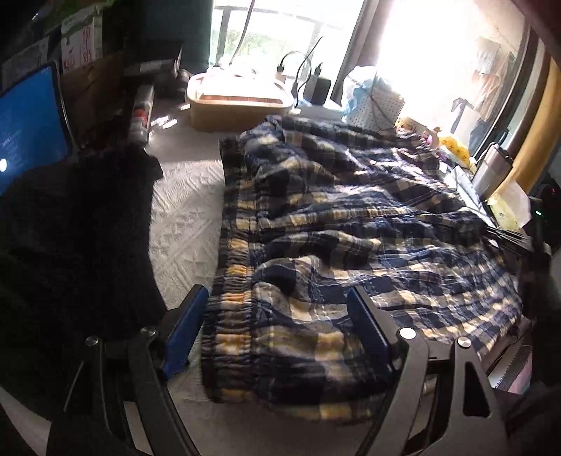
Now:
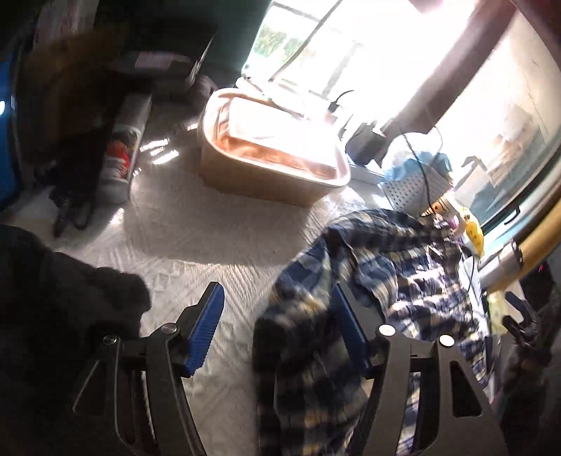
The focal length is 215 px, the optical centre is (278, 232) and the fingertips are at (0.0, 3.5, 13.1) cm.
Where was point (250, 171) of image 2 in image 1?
[222, 110]
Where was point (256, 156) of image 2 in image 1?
[224, 101]
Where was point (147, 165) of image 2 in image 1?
[158, 129]
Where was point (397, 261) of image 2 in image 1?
[357, 152]
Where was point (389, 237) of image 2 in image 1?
[337, 134]
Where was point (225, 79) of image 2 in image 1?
[198, 70]
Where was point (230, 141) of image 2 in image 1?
[206, 97]
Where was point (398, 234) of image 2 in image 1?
[351, 135]
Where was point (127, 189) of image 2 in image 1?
[147, 136]
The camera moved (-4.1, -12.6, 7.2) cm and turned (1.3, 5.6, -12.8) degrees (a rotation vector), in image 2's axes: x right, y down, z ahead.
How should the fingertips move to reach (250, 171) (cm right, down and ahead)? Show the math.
Match in image 1: (222, 110)
Lens distortion: too large to triangulate
Estimated depth ~ 17.8 cm
Right of the camera ~ -2.3 cm
Down from the camera ~ -5.2 cm
Offset = (right, down, depth) - fingertips = (-2.3, -5.2, 17.8) - (0.0, 3.5, 13.1) = (-2.3, -8.7, 4.7) cm
If I closed now, would that point be between the fingertips? no
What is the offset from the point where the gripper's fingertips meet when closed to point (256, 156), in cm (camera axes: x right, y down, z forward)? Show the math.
Match in image 1: (224, 101)
Lens distortion: too large to triangulate
Estimated depth ~ 17.3 cm
Right of the camera ~ -1.8 cm
Down from the camera ~ -6.3 cm
Offset = (right, down, depth) - fingertips = (-1.8, -6.3, 17.3) - (0.0, 3.5, 13.1) = (-1.8, -9.8, 4.2) cm
If I closed now, would that point be between the fingertips? no
